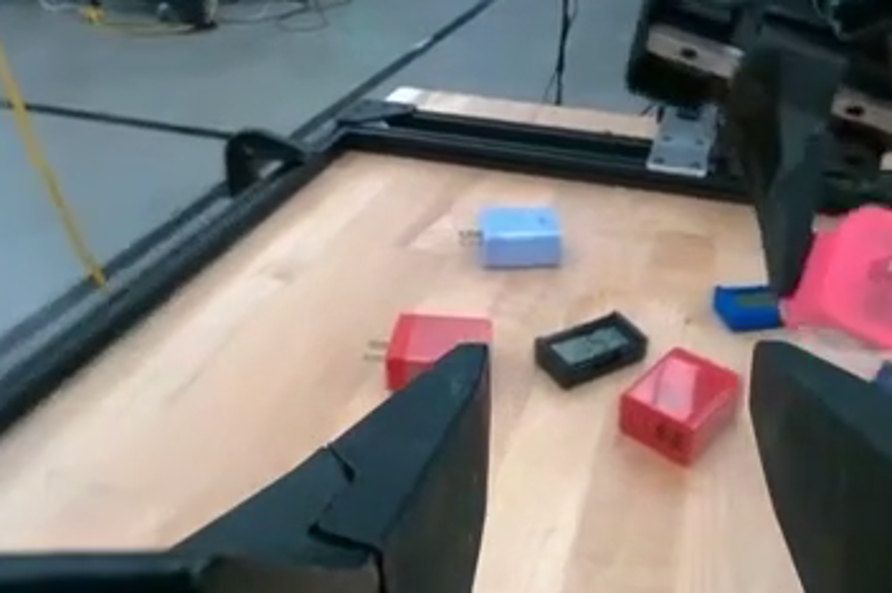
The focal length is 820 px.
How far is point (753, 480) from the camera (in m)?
0.419
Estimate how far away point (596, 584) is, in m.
0.362
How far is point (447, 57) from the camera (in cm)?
374.5
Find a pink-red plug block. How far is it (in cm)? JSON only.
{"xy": [875, 292], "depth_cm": 22.0}
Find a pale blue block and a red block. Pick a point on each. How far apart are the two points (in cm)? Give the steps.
Pale blue block: at (520, 231), depth: about 59.6 cm
Red block: at (677, 404), depth: about 43.0 cm
Difference across the image: about 12.4 cm
Depth difference = 59.6 - 43.0 = 16.6 cm
Distance = sqrt(difference across the image^2 + depth difference^2) = sqrt(12.4^2 + 16.6^2) = 20.7 cm
